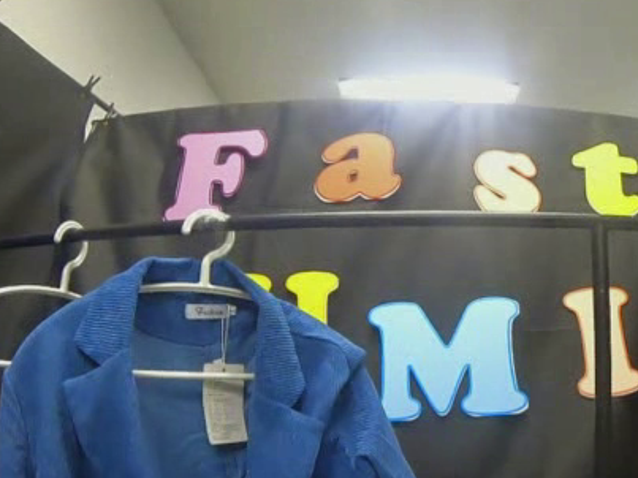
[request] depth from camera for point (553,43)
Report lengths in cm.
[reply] Around 237.8 centimeters.
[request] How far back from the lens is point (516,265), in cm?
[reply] Looks like 113.0 centimeters.
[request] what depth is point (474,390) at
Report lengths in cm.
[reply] Maybe 101.0 centimeters.
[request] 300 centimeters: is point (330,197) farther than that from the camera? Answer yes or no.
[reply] no
